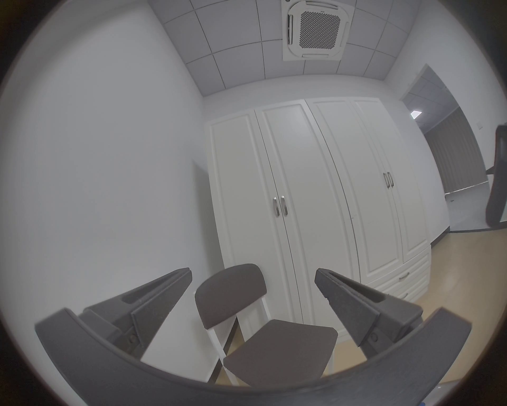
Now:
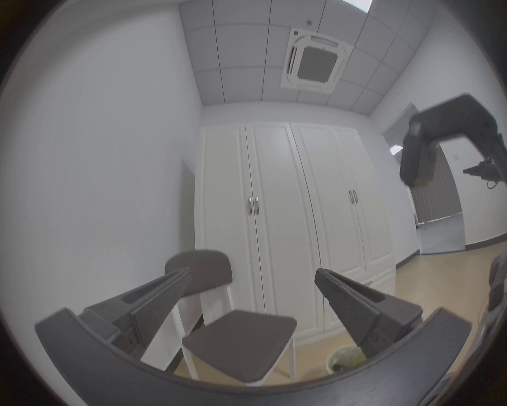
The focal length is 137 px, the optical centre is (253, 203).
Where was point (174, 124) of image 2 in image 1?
[174, 125]
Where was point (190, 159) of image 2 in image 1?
[200, 158]
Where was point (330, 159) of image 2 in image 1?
[358, 138]
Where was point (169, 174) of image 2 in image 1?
[180, 182]
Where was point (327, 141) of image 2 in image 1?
[351, 115]
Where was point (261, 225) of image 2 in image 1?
[292, 227]
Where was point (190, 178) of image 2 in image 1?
[204, 179]
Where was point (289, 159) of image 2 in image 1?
[312, 144]
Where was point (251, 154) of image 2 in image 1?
[267, 144]
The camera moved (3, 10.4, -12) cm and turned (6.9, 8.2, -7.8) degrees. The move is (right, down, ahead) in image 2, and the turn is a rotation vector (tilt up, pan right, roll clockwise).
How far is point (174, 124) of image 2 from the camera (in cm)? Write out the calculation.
In image 1: (174, 125)
Lens distortion: too large to triangulate
Depth by eye ≈ 100.5 cm
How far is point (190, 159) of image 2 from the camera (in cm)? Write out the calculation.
In image 1: (200, 158)
Lens distortion: small
Without the rotation = (200, 158) rotated by (-6.9, -8.2, 7.8) degrees = (184, 165)
Disparity in x = 184 - 190 = -6 px, too small to triangulate
Depth by eye ≈ 139.5 cm
